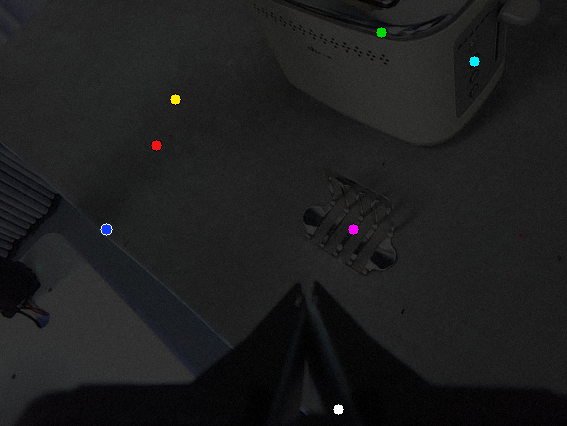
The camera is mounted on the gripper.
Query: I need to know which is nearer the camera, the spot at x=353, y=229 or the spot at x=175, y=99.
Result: the spot at x=353, y=229
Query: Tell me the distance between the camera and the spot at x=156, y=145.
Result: about 63.5 cm
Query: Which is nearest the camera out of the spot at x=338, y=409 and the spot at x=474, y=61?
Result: the spot at x=338, y=409
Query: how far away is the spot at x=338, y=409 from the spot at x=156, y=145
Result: about 59.4 cm
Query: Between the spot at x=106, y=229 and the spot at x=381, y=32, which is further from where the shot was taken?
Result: the spot at x=106, y=229
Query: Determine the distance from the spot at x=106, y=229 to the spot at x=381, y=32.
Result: about 42.0 cm
